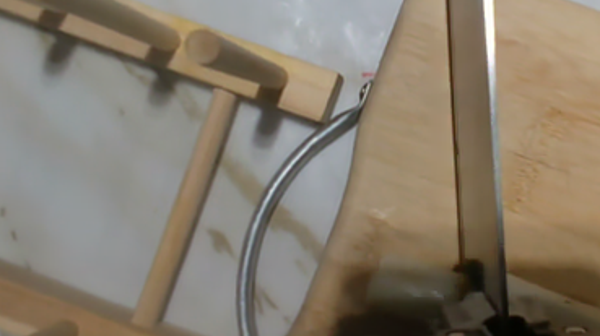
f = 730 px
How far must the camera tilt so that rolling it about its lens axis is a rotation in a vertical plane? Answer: 82 deg.
